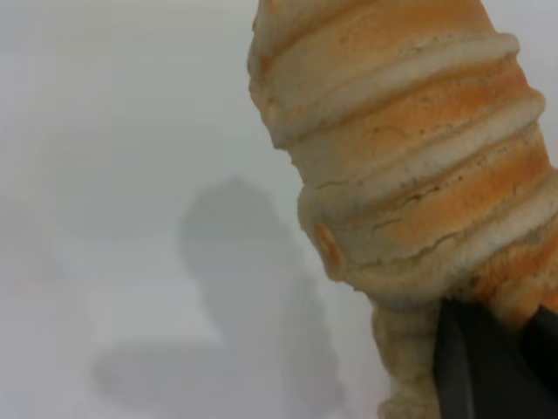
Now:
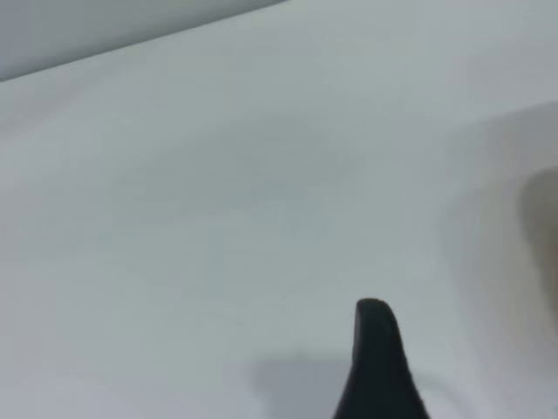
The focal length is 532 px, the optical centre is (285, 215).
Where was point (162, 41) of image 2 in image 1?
out of view
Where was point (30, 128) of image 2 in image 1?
out of view
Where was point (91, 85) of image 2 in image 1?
out of view
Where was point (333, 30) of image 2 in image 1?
[227, 18]
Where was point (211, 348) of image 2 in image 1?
out of view
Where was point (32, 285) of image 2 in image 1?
out of view
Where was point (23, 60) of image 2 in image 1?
out of view
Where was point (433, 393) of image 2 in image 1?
out of view
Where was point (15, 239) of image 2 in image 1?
out of view
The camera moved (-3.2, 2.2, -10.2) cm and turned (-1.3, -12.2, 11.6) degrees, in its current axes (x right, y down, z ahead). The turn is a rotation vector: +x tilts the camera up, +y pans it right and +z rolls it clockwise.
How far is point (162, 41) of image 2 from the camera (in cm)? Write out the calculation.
Match in image 1: out of view, so can't triangulate
Estimated depth ≈ 50.0 cm
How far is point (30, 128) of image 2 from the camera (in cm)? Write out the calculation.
Match in image 1: out of view, so can't triangulate
Estimated depth ≈ 47.9 cm
